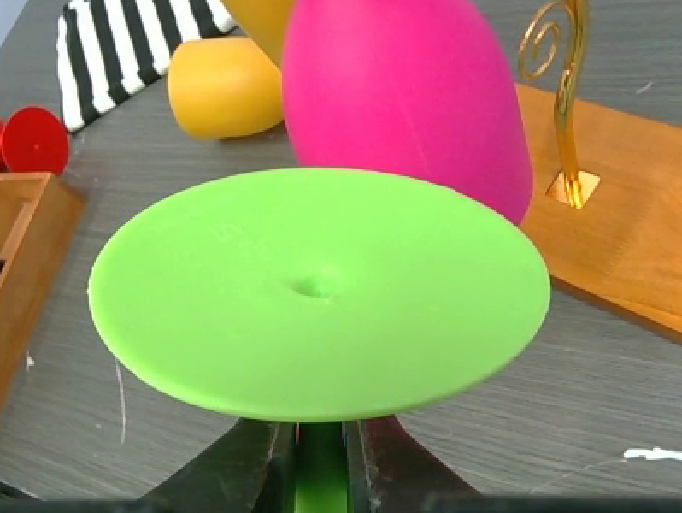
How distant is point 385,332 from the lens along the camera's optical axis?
3.87 inches

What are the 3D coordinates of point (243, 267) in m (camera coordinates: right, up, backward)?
(-0.017, -0.002, -0.115)

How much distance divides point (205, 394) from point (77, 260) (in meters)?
0.579

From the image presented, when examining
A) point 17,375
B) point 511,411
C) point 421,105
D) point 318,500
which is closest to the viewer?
point 318,500

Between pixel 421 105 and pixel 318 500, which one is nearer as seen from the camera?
pixel 318 500

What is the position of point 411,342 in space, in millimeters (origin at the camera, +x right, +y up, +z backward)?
(10, -12, -96)

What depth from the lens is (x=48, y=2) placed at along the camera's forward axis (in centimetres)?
86.7

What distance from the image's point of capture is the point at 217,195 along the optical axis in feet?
0.439

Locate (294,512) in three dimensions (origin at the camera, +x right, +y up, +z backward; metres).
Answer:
(-0.008, -0.044, -0.113)

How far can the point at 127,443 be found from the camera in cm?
49.8

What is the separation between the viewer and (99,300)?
0.100 meters

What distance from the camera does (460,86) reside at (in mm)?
212

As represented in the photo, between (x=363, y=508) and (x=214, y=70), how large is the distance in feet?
1.660

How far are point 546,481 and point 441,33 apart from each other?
0.874 ft

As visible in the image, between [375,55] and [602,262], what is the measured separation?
0.812 feet

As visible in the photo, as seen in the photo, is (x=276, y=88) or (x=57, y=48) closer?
(x=276, y=88)

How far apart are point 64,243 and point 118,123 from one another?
5.52 inches

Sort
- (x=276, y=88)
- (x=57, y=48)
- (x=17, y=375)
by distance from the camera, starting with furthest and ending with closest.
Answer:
(x=57, y=48), (x=17, y=375), (x=276, y=88)

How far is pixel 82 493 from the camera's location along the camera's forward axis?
49.3 centimetres

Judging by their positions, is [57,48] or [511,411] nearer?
[511,411]

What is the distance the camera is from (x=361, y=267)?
4.56 inches

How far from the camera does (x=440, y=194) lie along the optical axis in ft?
0.438

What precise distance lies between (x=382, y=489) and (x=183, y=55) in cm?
52.5
